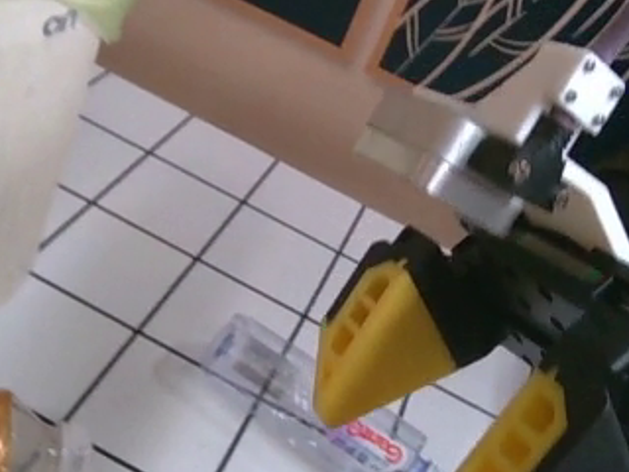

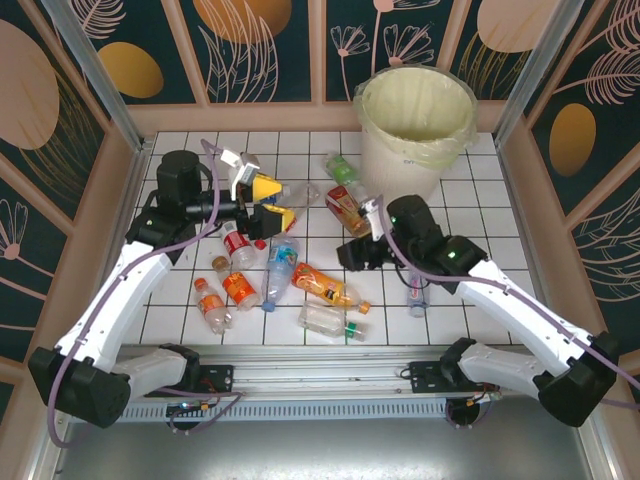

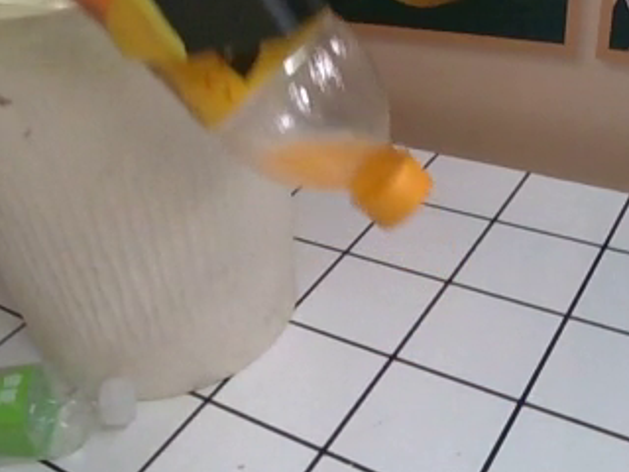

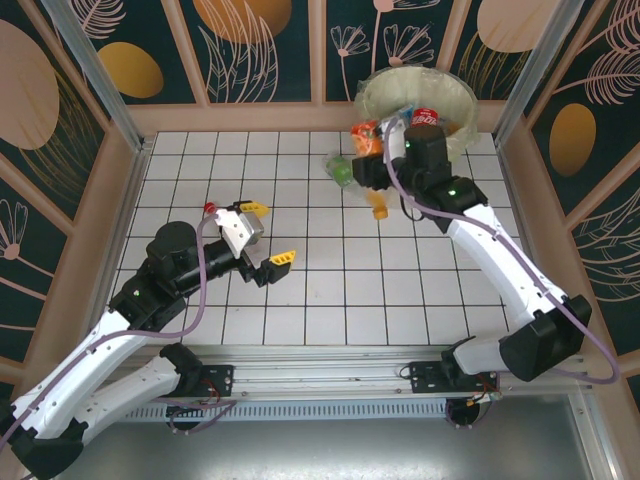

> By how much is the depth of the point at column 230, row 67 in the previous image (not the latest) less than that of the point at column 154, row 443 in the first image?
8.8 inches
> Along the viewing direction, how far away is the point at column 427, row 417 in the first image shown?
23.6 inches
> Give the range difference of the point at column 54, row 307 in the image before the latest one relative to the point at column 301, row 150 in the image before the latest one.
8.9 inches
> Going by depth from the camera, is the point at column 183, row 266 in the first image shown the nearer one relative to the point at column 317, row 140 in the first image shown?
yes
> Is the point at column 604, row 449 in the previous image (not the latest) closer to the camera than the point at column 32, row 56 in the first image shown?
no
